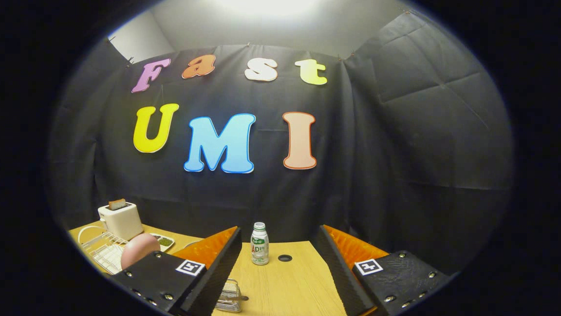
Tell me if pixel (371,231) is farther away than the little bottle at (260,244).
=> yes
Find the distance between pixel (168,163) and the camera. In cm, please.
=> 62.7 centimetres
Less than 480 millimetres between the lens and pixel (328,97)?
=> no
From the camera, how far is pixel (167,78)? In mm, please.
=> 670 millimetres
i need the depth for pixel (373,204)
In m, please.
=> 0.608 metres
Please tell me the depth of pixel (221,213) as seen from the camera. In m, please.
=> 0.626 metres
